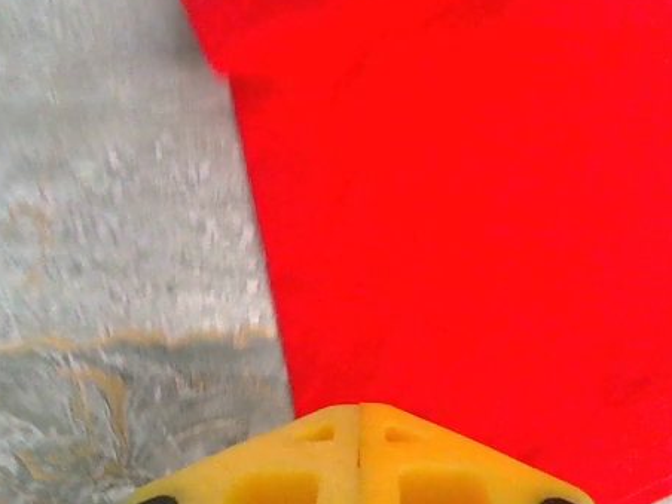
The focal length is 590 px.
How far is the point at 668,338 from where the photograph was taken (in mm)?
169

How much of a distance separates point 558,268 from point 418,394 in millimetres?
54

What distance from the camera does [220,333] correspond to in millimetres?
142

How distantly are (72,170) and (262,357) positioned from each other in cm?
6.5

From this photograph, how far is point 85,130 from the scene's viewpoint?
14.4 centimetres

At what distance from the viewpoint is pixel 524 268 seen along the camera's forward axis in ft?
0.523

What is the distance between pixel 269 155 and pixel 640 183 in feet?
0.363

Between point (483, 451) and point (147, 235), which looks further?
point (147, 235)

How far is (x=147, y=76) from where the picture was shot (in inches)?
5.98

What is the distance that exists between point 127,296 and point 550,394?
4.34 inches

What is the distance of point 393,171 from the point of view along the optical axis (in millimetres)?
156

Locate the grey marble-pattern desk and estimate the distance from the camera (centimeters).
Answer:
(30, 234), 13.6 centimeters

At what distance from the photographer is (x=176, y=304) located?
0.141 m

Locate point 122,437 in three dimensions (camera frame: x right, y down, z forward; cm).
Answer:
(-4.7, 4.1, 13.2)

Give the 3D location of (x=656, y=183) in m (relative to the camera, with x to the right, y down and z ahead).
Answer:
(0.097, -0.021, 0.173)

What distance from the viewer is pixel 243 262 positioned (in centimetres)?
14.7
